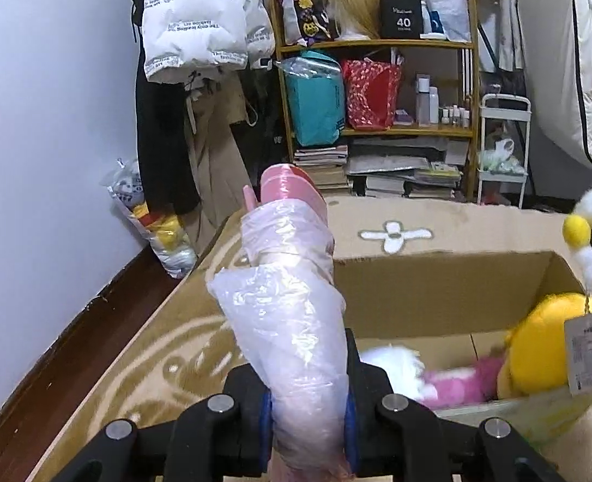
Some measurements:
open cardboard box (x, y): (441, 288)
greater camera distance (the point at (150, 129), the point at (549, 183)): the point at (549, 183)
nearer item, the point at (407, 431) vs the pink plush: the point at (407, 431)
